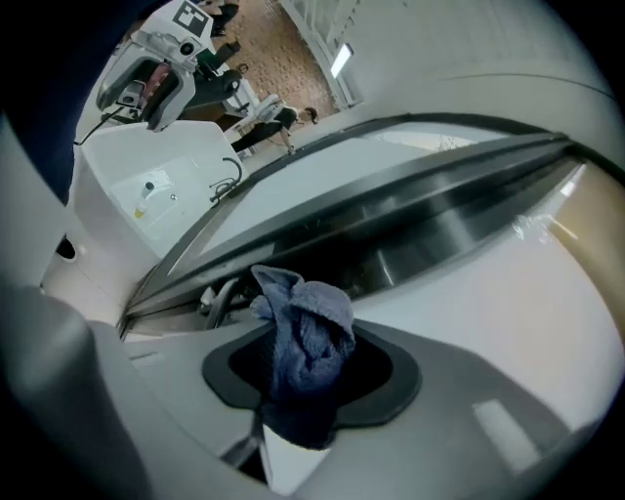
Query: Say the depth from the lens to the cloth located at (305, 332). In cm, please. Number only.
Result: 8.3
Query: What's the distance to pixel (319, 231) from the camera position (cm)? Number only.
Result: 20.4
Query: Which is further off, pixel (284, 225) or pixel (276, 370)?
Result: pixel (284, 225)
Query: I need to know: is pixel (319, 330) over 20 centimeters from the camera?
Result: No
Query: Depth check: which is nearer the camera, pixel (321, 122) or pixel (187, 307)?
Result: pixel (187, 307)
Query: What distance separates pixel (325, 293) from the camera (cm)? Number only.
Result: 9.3
